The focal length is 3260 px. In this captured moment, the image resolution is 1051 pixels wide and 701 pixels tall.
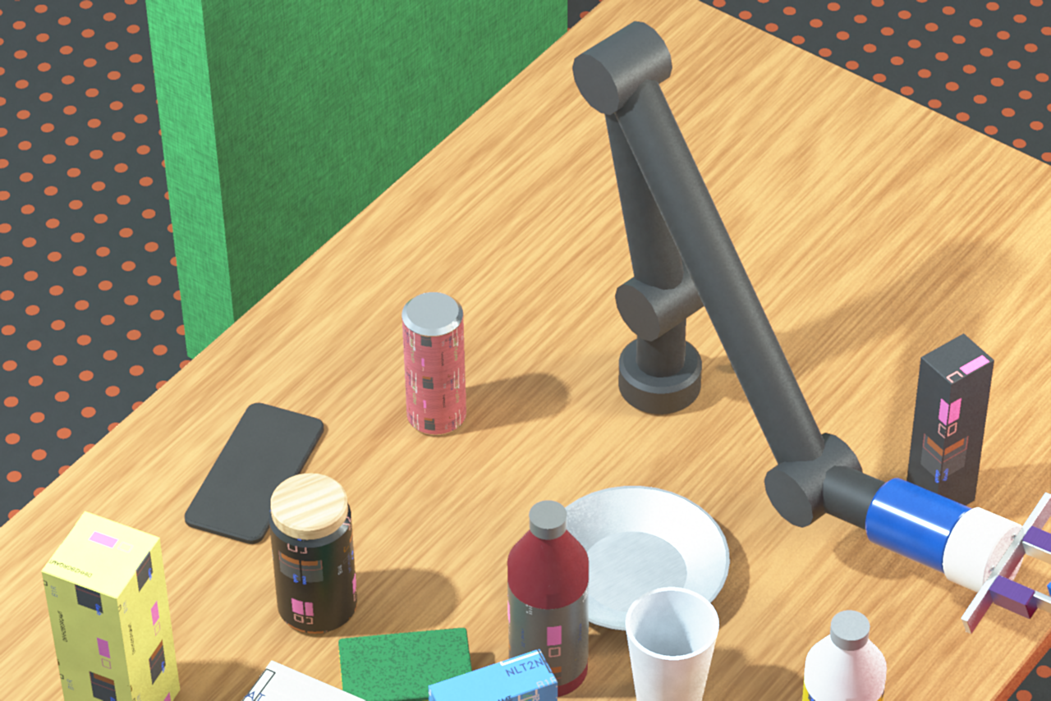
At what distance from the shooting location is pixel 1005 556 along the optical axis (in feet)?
8.578

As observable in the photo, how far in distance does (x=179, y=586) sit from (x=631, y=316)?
1.493 feet

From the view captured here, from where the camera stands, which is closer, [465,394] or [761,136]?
[465,394]

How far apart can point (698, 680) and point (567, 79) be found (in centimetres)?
80.7

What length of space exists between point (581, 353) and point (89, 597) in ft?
2.004

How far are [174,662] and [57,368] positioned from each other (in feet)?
5.287

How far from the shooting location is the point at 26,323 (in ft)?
14.030

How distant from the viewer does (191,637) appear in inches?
107.36

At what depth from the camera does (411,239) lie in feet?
10.035

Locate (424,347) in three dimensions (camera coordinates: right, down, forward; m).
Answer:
(-0.087, -0.002, 2.800)

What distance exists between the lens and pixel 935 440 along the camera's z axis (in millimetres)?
2741

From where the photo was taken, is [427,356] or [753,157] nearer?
[427,356]

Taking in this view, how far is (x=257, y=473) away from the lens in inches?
111.96

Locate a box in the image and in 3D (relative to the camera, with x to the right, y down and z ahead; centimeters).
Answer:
[950,419], at (35.4, 5.8, 271.5)

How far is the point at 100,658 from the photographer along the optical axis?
2576mm

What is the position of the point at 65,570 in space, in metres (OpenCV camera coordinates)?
(-0.357, 0.171, 2.526)

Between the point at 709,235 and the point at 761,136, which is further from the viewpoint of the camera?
the point at 761,136

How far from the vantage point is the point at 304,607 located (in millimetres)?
2698
